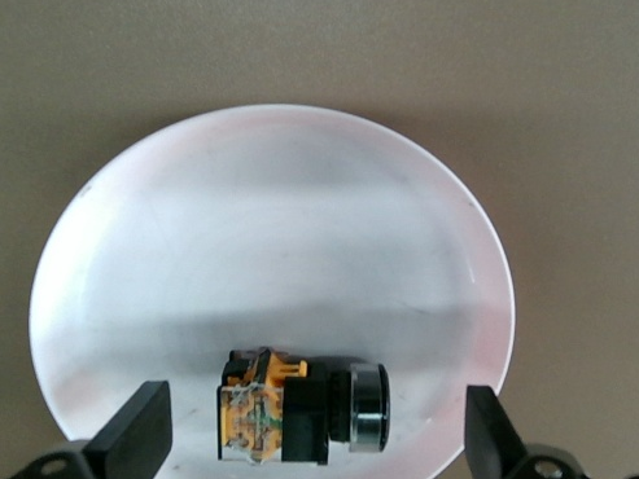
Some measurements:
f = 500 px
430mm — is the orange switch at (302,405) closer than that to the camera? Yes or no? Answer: yes
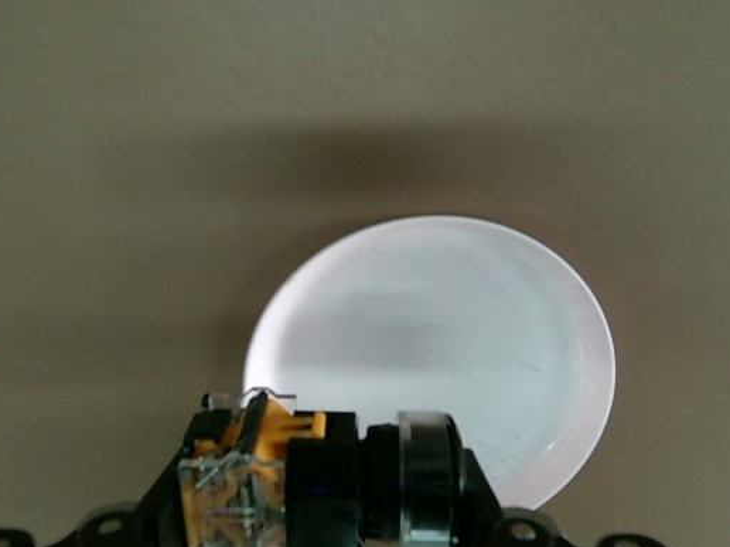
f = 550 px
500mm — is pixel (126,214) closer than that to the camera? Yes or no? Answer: yes
